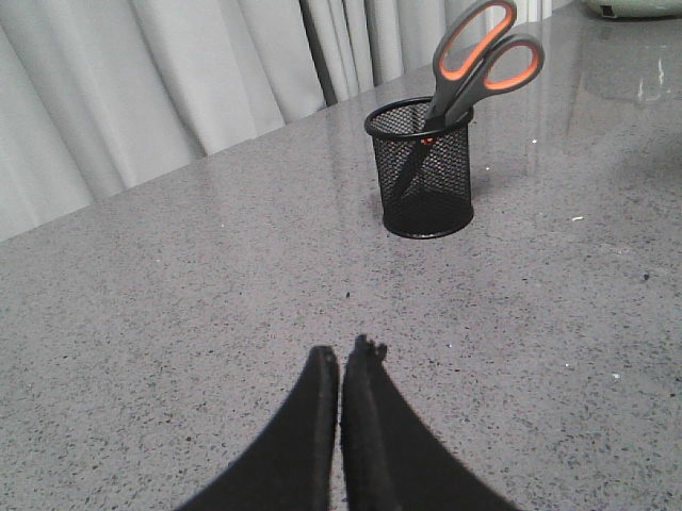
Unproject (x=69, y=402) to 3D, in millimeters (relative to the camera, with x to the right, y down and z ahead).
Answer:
(-178, 111, 348)

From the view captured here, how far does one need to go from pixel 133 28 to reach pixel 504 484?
1.962ft

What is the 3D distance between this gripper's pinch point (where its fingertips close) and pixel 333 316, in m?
0.27

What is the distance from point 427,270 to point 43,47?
1.560 feet

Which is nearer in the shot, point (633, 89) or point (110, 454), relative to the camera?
point (110, 454)

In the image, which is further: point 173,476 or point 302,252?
point 302,252

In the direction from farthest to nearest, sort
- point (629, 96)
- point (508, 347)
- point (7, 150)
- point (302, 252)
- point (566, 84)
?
point (566, 84) → point (629, 96) → point (7, 150) → point (302, 252) → point (508, 347)

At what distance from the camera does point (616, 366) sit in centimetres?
30.3

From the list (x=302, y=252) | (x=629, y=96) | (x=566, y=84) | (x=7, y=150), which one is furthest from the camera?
(x=566, y=84)

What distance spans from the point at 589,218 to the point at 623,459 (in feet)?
0.74

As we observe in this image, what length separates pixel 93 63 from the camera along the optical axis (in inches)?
22.81

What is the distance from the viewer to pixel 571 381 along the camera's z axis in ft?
0.98

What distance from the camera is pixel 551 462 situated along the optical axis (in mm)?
260

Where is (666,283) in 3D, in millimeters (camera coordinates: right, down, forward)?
(217, 33, 354)

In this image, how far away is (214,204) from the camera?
0.57 meters

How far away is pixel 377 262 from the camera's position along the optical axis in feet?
1.41

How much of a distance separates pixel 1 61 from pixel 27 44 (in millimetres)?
45

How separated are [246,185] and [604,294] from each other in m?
0.39

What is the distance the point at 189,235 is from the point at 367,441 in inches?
18.57

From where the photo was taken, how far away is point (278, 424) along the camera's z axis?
80 millimetres

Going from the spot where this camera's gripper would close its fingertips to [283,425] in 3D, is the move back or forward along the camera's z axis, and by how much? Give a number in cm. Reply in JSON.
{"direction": "back", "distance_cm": 3.7}

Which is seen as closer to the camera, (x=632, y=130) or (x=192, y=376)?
(x=192, y=376)

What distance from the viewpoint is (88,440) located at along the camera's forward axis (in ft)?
1.04

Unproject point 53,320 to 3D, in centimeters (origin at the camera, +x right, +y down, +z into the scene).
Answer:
(-23.4, 7.1, 43.2)

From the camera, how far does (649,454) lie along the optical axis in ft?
0.84

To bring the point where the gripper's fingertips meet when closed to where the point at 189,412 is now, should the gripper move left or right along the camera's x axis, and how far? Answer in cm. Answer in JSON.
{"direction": "left", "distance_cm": 9.3}

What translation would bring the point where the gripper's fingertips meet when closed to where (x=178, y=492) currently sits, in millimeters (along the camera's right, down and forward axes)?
(-85, 103, 162)
